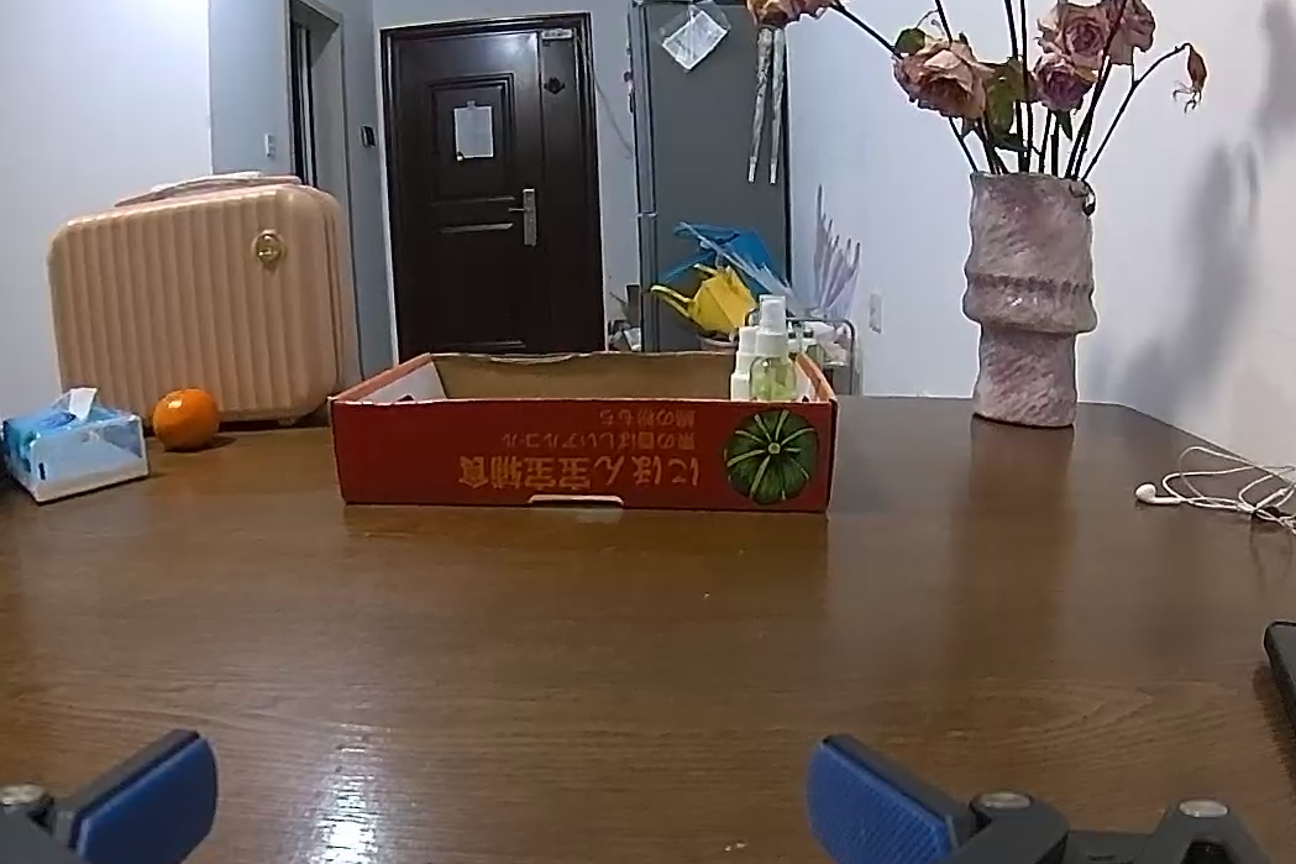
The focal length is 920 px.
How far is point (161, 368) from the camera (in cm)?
87.9
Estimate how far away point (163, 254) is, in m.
0.843
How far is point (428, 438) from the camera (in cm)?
60.0
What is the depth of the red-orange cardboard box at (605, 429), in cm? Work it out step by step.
Physical span ≈ 32.6 cm
Opposite edges: (332, 424), (834, 434)
Span in the image = √((834 − 332)² + (434 − 424)²) = 502 px
Distance from the camera = focal length × physical span ÷ span in the image = 920 × 32.6 ÷ 502 = 59.7 cm
